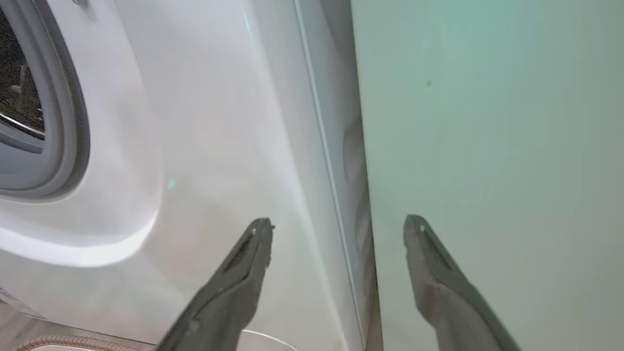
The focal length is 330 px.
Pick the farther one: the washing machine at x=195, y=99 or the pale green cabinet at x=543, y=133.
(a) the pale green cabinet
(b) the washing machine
(b) the washing machine
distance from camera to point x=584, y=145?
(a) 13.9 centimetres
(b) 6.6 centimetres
(a) 13.9 centimetres
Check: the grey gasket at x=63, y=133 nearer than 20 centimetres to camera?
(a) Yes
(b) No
(b) No
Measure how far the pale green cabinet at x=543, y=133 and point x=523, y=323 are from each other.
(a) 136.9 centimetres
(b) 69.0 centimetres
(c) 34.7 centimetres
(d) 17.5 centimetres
(d) 17.5 centimetres
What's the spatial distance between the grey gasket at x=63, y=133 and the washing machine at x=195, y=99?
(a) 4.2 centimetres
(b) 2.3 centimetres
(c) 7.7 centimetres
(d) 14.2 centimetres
(d) 14.2 centimetres
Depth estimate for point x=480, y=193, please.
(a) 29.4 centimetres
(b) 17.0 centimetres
(b) 17.0 centimetres
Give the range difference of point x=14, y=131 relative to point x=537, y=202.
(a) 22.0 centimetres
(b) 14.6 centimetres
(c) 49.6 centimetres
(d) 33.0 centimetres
(a) 22.0 centimetres
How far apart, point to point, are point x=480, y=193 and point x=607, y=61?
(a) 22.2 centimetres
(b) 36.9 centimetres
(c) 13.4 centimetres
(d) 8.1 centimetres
(d) 8.1 centimetres
